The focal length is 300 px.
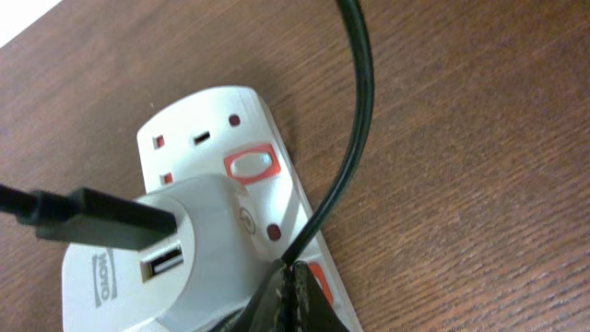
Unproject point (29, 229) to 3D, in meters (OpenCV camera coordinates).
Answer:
(-0.173, 0.042, 0.195)

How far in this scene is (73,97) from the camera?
22.6 centimetres

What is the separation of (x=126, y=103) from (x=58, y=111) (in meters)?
0.069

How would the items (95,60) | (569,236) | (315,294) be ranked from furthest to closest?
(95,60) > (569,236) > (315,294)

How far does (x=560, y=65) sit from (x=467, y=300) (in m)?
0.104

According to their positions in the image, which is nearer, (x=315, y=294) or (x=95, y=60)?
(x=315, y=294)

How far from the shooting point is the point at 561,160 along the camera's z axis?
0.113 m

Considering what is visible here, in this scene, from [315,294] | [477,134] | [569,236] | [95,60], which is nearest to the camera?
[315,294]

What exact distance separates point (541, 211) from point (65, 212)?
0.488 ft

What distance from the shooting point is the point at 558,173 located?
0.368ft

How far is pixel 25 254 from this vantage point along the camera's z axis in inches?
7.43

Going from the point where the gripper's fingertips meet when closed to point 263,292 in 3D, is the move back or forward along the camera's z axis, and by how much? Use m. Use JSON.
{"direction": "back", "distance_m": 0.025}

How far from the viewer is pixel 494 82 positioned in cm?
13.0

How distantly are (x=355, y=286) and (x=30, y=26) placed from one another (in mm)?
366

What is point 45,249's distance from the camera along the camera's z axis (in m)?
0.185

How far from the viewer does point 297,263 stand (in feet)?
0.293

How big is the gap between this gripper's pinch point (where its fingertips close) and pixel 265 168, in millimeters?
47

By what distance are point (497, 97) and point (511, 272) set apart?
72mm

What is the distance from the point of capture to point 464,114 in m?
0.130

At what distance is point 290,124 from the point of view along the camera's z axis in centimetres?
15.7

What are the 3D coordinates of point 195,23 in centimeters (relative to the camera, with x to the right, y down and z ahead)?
(-6.7, -9.8, 20.7)

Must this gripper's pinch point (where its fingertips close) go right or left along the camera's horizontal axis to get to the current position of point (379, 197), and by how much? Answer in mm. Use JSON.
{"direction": "right", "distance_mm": 38}

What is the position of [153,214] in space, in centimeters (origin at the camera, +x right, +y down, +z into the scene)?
(-3.7, 1.3, 8.0)

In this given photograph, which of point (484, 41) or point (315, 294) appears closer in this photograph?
point (315, 294)

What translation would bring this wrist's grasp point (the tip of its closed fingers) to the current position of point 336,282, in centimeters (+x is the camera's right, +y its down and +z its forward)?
(1.6, 0.8, 1.5)

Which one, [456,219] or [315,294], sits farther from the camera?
[456,219]
